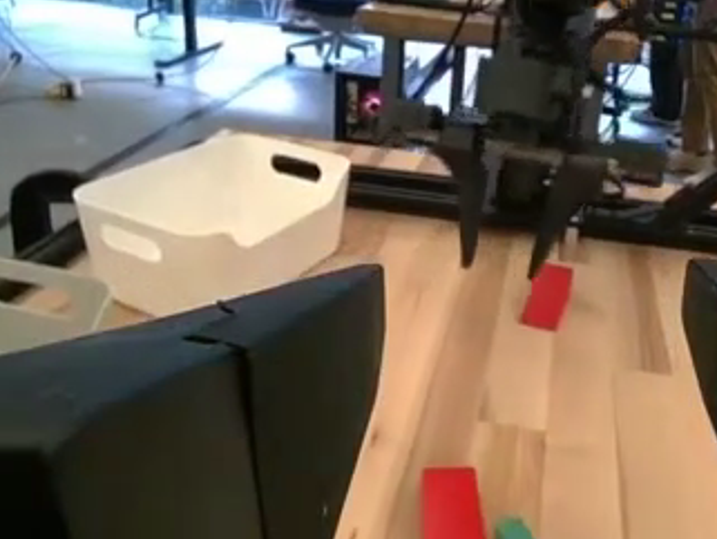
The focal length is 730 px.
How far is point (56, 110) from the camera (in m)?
3.34
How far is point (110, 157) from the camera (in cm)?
286.1
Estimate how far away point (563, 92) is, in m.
0.42
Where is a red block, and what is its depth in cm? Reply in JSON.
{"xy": [452, 522], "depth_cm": 36.5}
